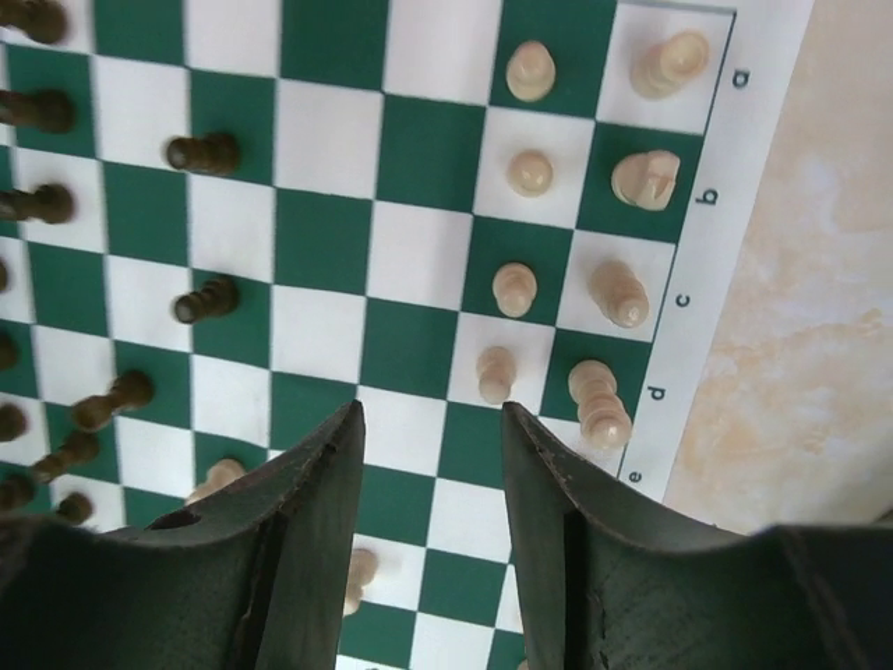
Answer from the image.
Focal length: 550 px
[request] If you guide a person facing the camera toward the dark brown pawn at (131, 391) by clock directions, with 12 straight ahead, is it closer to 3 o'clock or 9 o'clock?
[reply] 3 o'clock.
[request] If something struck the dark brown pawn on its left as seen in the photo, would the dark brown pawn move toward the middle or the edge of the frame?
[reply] The middle.
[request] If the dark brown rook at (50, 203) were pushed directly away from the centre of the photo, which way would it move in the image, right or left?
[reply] Left.
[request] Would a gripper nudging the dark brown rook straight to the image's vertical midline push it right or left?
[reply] Right.
